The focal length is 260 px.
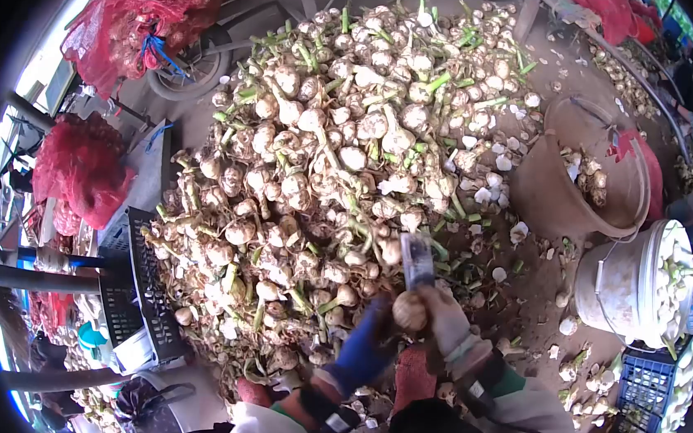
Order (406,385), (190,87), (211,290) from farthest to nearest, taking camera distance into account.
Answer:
(190,87), (211,290), (406,385)

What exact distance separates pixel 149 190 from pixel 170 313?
41.7cm

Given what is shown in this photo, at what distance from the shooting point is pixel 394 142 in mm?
453

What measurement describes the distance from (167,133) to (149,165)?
141 mm

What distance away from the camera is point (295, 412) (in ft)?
0.904

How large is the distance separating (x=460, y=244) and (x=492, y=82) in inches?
19.25

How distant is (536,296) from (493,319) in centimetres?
13.1

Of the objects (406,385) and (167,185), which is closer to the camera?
(406,385)

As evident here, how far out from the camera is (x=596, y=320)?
0.343 m

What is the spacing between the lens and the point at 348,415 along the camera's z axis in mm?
264

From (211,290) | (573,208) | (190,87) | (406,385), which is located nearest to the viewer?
(573,208)

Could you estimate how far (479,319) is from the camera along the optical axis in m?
0.491

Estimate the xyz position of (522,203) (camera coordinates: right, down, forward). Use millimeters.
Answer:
(403, -37, 486)

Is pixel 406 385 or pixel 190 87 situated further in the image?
pixel 190 87

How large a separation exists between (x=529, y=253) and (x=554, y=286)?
11.8 cm

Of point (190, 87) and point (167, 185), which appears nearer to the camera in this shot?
point (167, 185)

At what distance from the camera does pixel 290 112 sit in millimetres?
435

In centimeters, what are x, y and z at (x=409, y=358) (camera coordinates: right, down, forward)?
(13.1, 30.2, 46.9)

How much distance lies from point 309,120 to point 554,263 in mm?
663

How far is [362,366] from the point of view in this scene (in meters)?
0.332

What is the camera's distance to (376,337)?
1.142 feet

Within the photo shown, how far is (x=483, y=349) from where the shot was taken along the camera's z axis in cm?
28.1

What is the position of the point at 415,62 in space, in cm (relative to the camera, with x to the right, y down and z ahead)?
(15.1, -36.0, 49.4)
